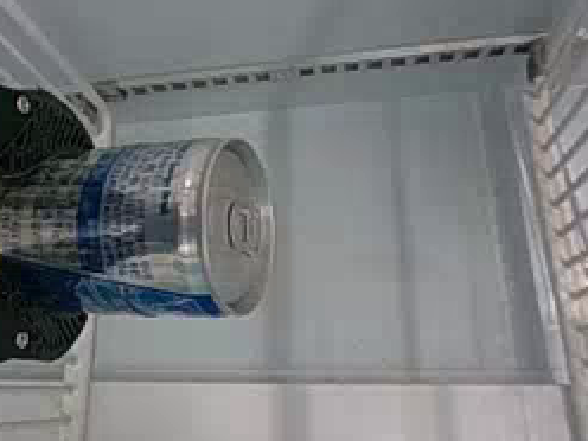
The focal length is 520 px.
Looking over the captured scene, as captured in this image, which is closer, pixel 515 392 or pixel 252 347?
pixel 515 392

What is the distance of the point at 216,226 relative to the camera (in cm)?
13.9

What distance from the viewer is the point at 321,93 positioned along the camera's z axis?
0.35m

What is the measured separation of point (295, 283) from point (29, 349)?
0.19 meters

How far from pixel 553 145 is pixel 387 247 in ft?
0.35

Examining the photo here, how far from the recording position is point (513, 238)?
31.6 centimetres

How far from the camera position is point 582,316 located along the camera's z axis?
267 mm

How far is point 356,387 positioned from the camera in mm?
286

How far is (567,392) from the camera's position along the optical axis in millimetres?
272

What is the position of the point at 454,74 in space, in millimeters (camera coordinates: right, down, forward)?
(99, -91, 332)

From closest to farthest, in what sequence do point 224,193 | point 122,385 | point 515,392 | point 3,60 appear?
point 224,193
point 3,60
point 515,392
point 122,385

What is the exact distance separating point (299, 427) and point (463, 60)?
0.774 ft

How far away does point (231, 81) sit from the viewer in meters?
0.33

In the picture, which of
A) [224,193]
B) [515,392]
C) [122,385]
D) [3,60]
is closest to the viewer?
[224,193]

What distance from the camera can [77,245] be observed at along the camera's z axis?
13.8cm

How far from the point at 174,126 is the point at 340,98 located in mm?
117

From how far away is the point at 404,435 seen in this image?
0.28 meters

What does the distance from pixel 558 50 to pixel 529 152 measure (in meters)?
0.06

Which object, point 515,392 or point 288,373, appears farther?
point 288,373

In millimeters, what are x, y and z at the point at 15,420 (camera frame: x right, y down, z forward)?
(-145, 105, 254)

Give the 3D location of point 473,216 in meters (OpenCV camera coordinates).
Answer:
(0.107, -0.002, 0.323)
